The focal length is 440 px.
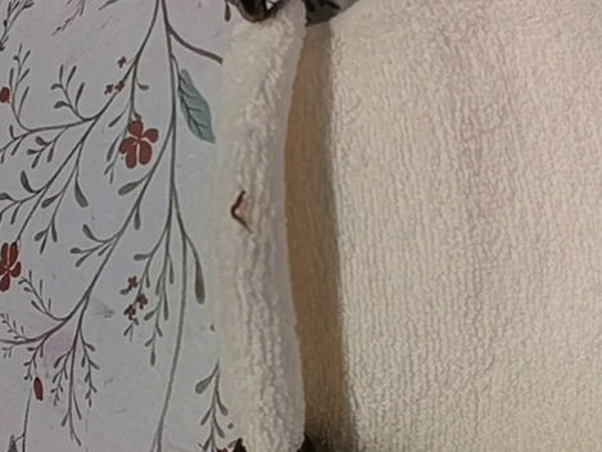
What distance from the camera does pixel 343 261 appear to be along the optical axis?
3.57 inches

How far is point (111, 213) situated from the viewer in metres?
0.126

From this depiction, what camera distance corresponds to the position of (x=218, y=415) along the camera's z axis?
0.106 meters

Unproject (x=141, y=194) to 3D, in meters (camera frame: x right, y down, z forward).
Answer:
(-0.047, -0.009, 0.123)

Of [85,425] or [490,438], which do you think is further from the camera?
[85,425]

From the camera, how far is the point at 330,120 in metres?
0.095

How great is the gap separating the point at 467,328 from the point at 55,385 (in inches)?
5.01

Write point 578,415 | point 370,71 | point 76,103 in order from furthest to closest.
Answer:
point 76,103, point 370,71, point 578,415

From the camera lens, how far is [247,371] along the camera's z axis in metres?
0.085

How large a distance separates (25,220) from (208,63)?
89mm

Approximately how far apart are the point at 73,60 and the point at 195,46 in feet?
0.188

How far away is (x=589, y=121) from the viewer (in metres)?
0.078

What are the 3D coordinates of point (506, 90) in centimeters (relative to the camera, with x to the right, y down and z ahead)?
(4.4, -2.8, 8.3)

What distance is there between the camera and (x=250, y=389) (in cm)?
8.3

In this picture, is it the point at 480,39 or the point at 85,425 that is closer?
the point at 480,39

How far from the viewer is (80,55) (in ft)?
0.469

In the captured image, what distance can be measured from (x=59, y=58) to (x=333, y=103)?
12.1cm

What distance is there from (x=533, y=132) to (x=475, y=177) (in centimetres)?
1.7

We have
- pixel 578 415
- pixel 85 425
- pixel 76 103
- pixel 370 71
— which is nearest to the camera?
pixel 578 415

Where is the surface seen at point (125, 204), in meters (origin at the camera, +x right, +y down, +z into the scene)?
(-0.053, -0.006, 0.125)

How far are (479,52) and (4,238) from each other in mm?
168

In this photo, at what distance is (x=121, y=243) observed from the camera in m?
0.123

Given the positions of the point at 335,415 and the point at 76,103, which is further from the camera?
the point at 76,103
